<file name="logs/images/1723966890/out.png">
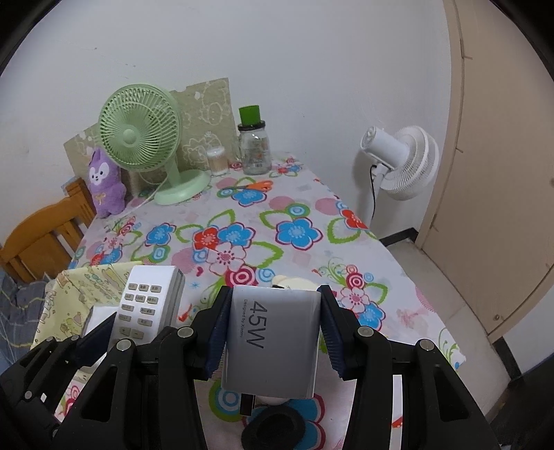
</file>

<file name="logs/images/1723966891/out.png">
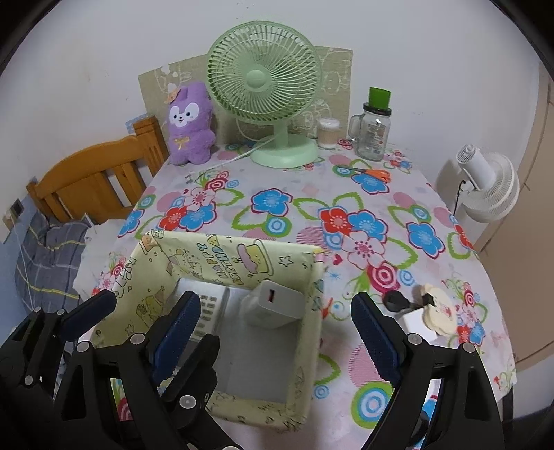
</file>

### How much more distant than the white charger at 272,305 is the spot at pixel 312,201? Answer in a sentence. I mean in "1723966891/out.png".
It's 7.9 in deeper.

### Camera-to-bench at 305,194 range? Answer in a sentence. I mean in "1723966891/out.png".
That's 15.6 in.

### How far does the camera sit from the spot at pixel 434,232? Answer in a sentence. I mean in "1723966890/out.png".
It's 41.6 in away.

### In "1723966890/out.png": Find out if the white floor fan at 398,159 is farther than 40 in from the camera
No.

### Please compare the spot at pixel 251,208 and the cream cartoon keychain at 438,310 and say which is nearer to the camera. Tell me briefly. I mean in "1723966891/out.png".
Going with the cream cartoon keychain at 438,310.

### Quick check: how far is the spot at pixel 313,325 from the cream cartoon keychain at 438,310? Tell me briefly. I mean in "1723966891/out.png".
Straight line: 7.3 in.

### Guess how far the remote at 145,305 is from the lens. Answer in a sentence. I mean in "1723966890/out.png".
I'd estimate 4.7 in.

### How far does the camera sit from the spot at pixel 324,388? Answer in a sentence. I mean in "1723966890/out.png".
Its depth is about 7.2 in.

